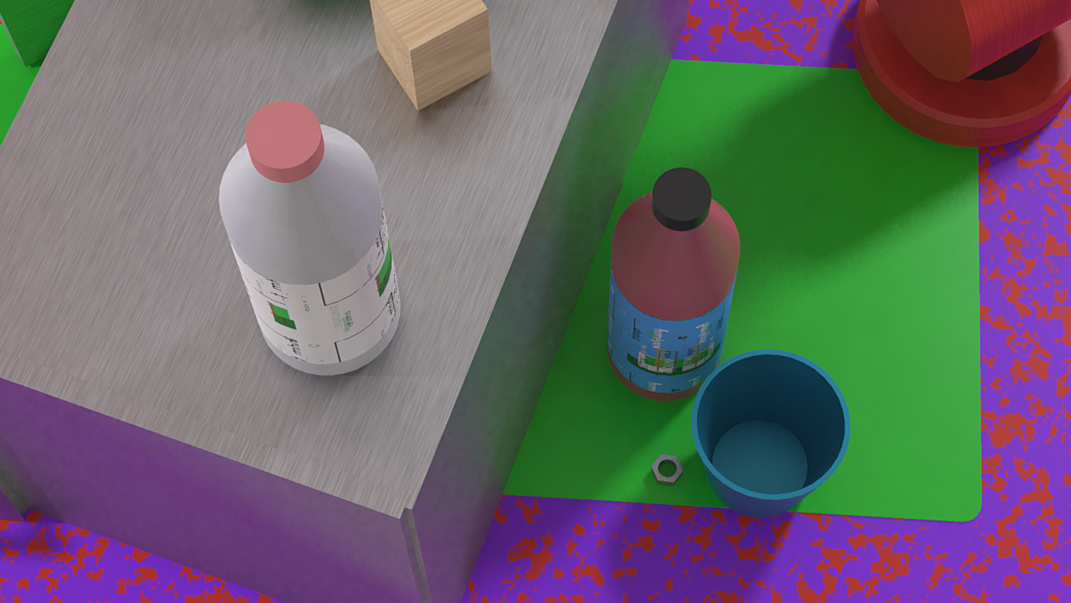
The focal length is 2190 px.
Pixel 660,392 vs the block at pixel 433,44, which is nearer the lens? block at pixel 433,44
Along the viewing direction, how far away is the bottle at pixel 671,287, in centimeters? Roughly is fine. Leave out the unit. 115
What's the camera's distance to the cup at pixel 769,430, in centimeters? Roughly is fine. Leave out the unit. 129
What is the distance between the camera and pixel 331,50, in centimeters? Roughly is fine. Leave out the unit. 109
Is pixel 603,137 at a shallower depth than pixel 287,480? no
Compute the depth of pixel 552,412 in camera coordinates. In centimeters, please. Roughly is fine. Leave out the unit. 130
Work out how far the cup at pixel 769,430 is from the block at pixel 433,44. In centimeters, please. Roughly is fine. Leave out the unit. 38
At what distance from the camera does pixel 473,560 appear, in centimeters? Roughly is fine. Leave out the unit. 125
